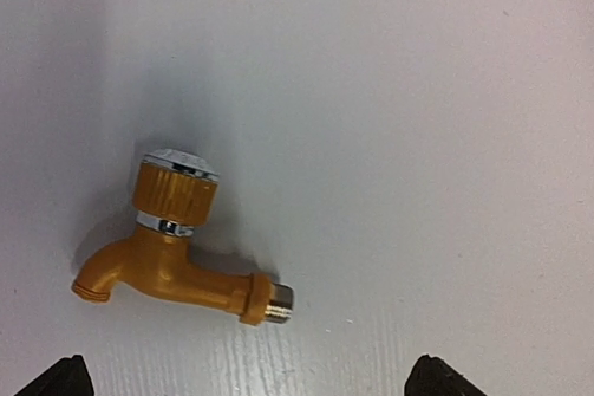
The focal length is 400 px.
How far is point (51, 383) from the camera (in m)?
0.078
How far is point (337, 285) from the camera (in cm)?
22.4
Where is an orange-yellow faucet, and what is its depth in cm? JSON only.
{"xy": [176, 246], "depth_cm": 18.7}
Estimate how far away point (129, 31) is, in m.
0.220
